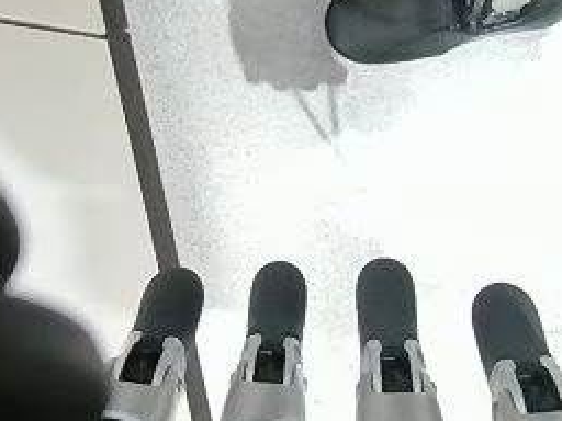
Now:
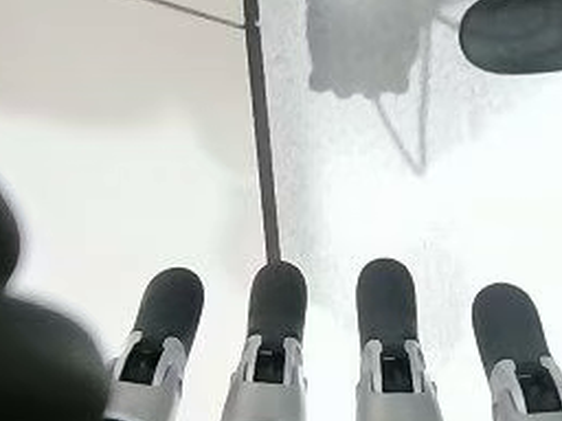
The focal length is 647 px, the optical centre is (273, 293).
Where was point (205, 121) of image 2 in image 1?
[72, 135]
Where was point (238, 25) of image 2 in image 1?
[98, 35]
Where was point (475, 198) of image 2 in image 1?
[359, 186]
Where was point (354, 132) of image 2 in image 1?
[238, 133]
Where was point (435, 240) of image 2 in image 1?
[327, 230]
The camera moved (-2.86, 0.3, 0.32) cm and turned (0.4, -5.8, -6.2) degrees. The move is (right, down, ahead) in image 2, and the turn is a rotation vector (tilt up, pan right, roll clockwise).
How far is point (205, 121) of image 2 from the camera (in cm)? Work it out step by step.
Same point in image 1: (72, 135)
Lens distortion: small
Corrected for the turn = (72, 135) rotated by (-0.4, 5.8, 6.2) degrees = (159, 127)
Shift in x = 159 - 205 = -46 px
Pixels from centre = 159 - 273 = -114 px
Depth = (focal length * move right - pixels from centre * move ahead) / shift = (647 * (-2.86) - (-114) * 0.32) / (-46) = (-1850.42 - (-36.48)) / (-46) = -1813.94 / (-46) = 39.4 cm
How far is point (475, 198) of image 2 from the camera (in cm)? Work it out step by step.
Same point in image 1: (359, 186)
Lens distortion: small
Corrected for the turn = (359, 186) rotated by (-0.4, 5.8, 6.2) degrees = (438, 202)
Shift in x = 438 - 475 = -37 px
Pixels from centre = 438 - 273 = 165 px
Depth = (focal length * move right - pixels from centre * move ahead) / shift = (647 * (-2.86) - 165 * 0.32) / (-37) = (-1850.42 - 52.8) / (-37) = -1903.22 / (-37) = 51.4 cm
